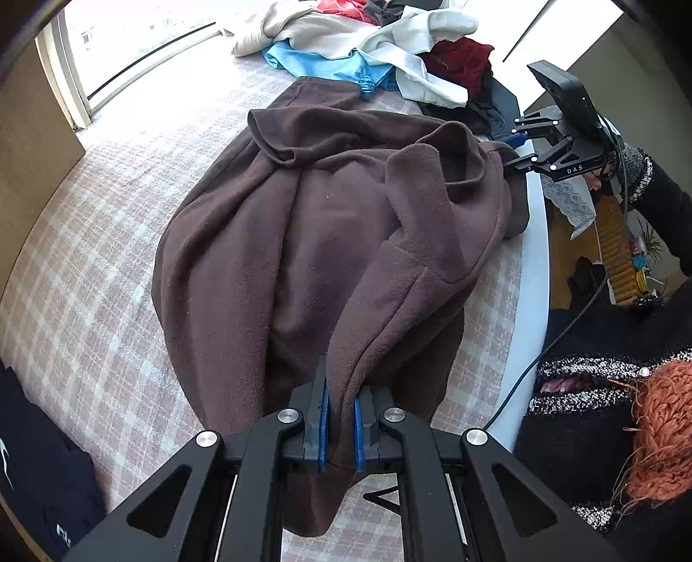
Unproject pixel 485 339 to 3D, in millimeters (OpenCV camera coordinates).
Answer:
(144, 47, 240)

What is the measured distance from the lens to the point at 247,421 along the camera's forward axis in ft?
0.420

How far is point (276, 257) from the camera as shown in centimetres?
16.5

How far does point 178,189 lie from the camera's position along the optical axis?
0.696 feet

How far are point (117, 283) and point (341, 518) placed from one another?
28.1 cm

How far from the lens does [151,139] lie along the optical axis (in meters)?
0.220

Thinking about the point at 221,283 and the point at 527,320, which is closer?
the point at 221,283

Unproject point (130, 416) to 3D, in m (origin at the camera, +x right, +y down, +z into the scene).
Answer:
(-0.174, 0.102, 0.149)

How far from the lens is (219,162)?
0.204 meters

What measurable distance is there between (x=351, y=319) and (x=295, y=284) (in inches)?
2.40

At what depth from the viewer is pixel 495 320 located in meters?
0.250

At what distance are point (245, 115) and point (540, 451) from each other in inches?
19.38

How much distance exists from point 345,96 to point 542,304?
1.213ft

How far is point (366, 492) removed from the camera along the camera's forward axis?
176 millimetres

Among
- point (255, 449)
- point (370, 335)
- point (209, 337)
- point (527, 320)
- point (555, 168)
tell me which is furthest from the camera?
point (527, 320)

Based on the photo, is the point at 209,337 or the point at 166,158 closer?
the point at 209,337

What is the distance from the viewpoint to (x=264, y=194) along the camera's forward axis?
185 millimetres

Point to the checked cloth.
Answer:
[87, 242]
